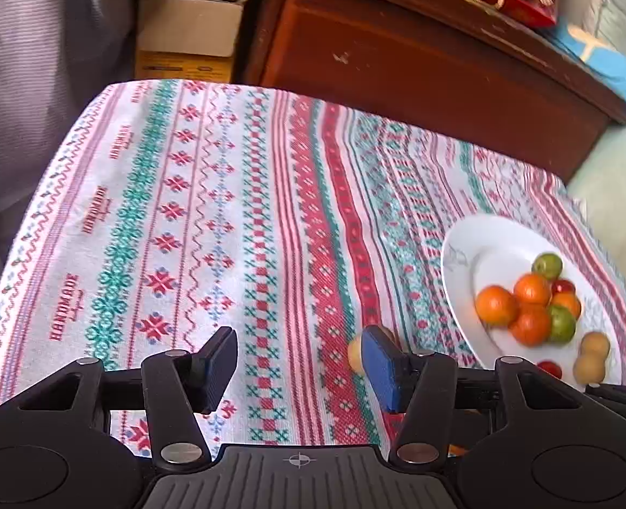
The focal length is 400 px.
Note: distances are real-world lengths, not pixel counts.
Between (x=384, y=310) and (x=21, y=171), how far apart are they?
45.2 centimetres

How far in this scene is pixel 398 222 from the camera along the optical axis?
0.311m

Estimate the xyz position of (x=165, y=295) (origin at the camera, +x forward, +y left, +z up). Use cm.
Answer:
(20.8, 8.0, -2.2)

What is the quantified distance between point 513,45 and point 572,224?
0.779ft

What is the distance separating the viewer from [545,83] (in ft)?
1.207

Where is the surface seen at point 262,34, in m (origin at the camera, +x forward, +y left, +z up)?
(0.326, 0.045, 0.200)

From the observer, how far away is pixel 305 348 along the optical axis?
21.6 centimetres

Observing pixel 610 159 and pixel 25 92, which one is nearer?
pixel 25 92

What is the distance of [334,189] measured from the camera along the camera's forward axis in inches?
12.39

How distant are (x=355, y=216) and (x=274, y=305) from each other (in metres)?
0.107

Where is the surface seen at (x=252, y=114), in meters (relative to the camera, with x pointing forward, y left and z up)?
(0.333, 0.052, 0.121)

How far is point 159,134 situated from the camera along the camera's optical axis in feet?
0.956

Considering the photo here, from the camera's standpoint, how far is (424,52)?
1.116 ft

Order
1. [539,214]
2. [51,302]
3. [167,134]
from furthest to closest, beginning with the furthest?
[539,214] → [167,134] → [51,302]

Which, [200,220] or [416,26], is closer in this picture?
[200,220]

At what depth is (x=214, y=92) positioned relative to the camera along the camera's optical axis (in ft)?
1.068

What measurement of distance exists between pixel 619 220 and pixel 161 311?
0.533 meters

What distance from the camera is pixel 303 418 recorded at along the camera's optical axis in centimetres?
18.8

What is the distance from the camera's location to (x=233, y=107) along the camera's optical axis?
0.327 meters

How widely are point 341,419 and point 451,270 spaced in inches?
5.41

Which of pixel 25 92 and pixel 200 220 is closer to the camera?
pixel 200 220

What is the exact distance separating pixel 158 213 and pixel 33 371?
128 mm

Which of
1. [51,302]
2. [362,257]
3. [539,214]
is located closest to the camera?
[51,302]
